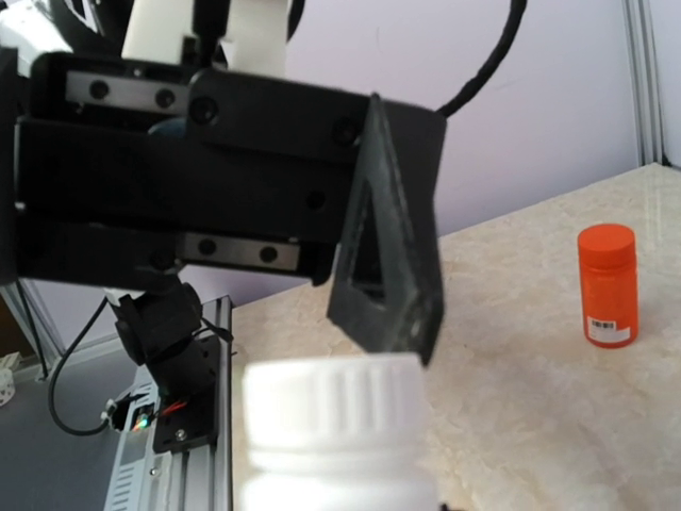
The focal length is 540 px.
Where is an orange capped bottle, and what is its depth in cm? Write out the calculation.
Location: (608, 286)
Edges: (580, 287), (637, 284)
Size in the image = sqrt((637 - 580)^2 + (287 - 284)^2) = 57 px
Real size: about 5.1 cm
Depth = focal length * real size / size in the image = 540 * 5.1 / 57 = 48.3 cm
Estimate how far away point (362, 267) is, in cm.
14.8
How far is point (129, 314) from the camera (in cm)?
50.6
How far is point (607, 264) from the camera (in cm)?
43.4
